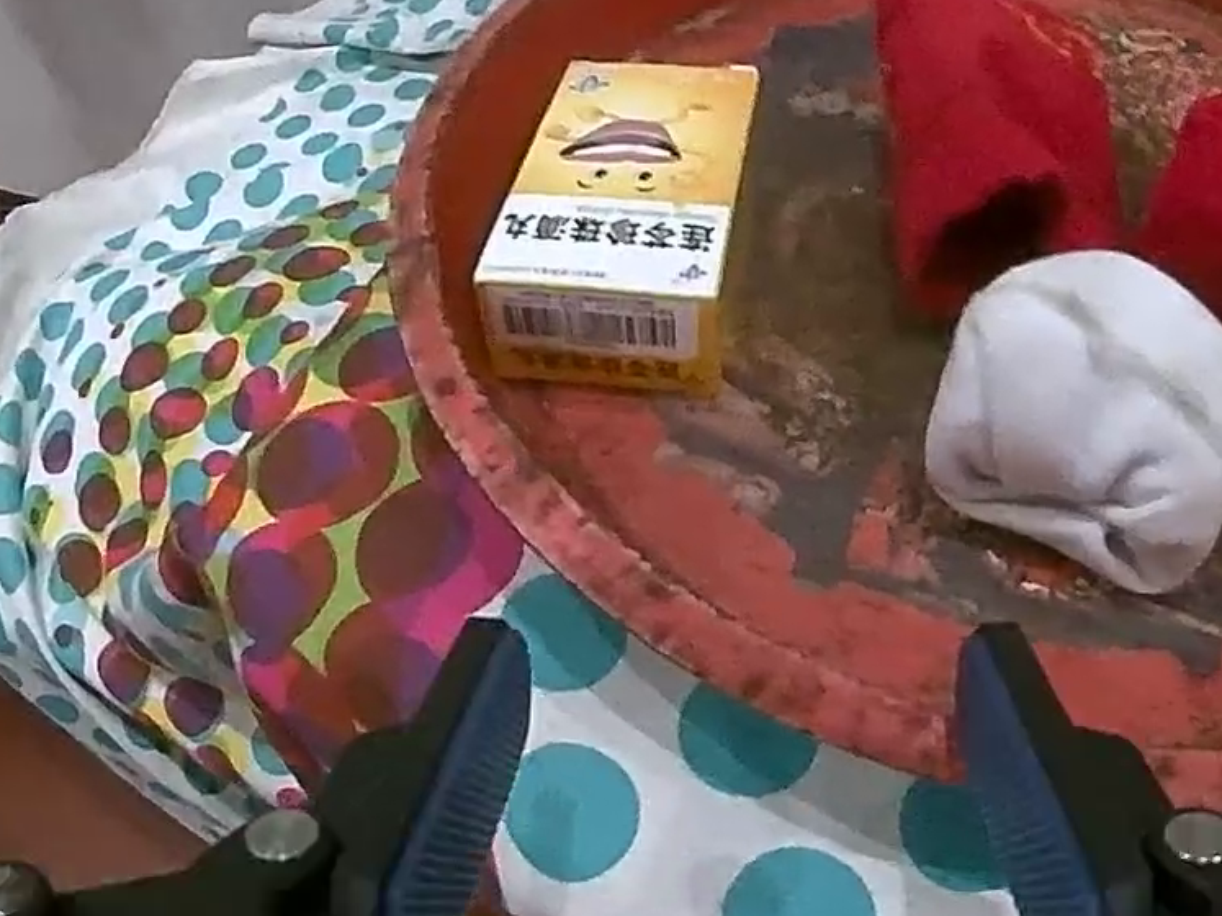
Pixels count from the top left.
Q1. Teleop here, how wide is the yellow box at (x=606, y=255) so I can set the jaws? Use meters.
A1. 0.050 m

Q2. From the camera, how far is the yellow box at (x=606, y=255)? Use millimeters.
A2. 201 mm

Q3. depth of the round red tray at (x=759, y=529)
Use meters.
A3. 0.193 m

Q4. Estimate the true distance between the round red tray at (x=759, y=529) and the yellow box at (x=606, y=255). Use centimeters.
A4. 6.3 cm

